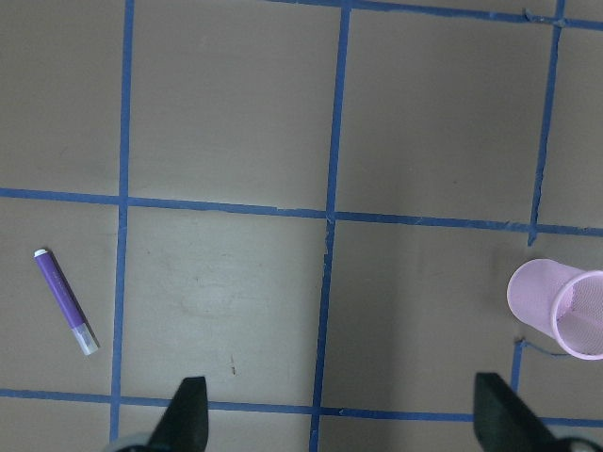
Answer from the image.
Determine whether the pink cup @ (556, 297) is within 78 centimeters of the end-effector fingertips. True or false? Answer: True
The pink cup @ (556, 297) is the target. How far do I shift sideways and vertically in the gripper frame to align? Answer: Right by 23.1 centimeters and down by 4.0 centimeters
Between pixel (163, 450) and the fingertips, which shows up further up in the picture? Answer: The fingertips
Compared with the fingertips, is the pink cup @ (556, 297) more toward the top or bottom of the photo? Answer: Top
